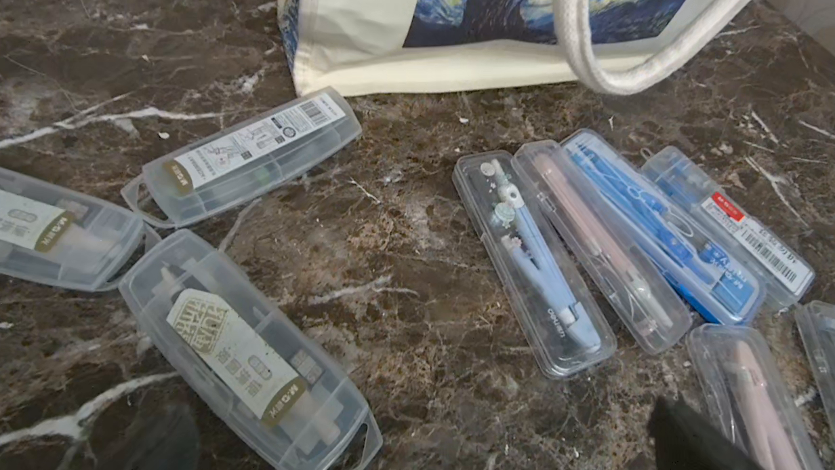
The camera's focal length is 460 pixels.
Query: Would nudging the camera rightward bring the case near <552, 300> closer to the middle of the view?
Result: Yes.
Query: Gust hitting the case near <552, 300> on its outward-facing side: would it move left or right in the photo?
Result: Left.
